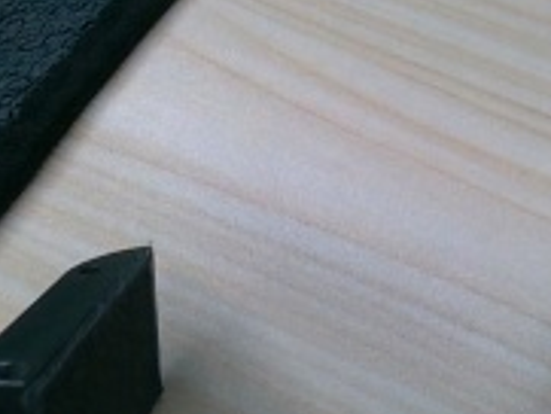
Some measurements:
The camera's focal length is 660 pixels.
### Report the depth value at the spot at pixel (141, 363).
1: 3.3 in
2: 6.5 in
3: 12.8 in
1

### Estimate depth: the spot at pixel (19, 257).
1: 8.7 in
2: 4.7 in
3: 2.5 in
4: 16.2 in
2

### Work out which of the spot at pixel (308, 388) and the spot at pixel (308, 80) is closer to the camera.
1: the spot at pixel (308, 80)
2: the spot at pixel (308, 388)
2

### Estimate how far from the lens the spot at pixel (184, 226) is.
1: 4.7 in
2: 2.3 in
1

### What is the direct line distance between the spot at pixel (141, 363) and the spot at pixel (65, 336)?
0.6 in

### Which one is less deep in the scene, the spot at pixel (1, 50) or the spot at pixel (65, 336)?
1: the spot at pixel (65, 336)
2: the spot at pixel (1, 50)
1

